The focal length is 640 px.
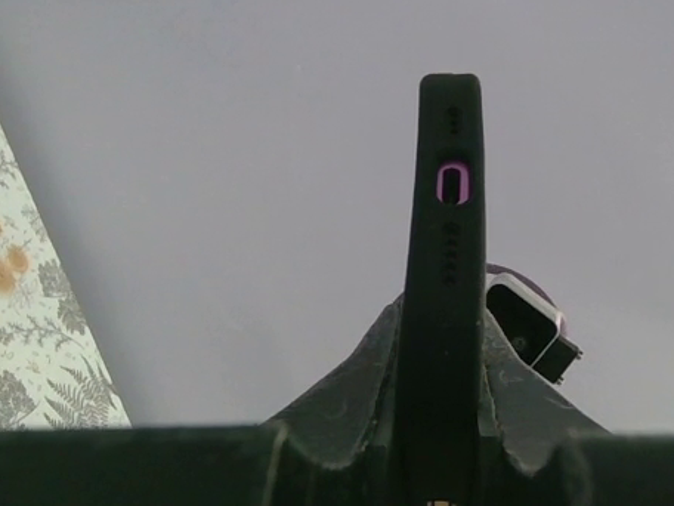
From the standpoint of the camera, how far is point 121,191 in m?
0.800

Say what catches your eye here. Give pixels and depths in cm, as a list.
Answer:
- phone case (444, 261): 9.7 cm

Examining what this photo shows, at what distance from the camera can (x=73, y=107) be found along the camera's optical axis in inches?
31.32

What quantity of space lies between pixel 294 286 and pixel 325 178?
136 mm

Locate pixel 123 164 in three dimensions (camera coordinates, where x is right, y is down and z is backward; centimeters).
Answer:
(-24.5, -10.4, -79.7)

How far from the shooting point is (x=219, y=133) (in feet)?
2.566

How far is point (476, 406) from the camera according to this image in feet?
0.287

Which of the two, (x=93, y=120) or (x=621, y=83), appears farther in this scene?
(x=93, y=120)

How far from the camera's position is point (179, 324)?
0.808 meters

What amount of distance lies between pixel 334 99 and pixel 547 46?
0.860 feet

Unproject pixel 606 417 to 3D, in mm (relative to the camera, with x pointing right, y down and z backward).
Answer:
(339, 209, -761)

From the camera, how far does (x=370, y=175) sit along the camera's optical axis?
2.518 ft

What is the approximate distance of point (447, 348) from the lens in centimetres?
9.1

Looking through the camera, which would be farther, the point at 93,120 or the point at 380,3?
the point at 93,120

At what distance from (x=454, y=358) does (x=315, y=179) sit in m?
0.694

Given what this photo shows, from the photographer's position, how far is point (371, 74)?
755mm

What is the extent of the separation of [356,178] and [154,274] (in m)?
0.267

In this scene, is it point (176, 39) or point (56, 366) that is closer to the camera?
point (56, 366)
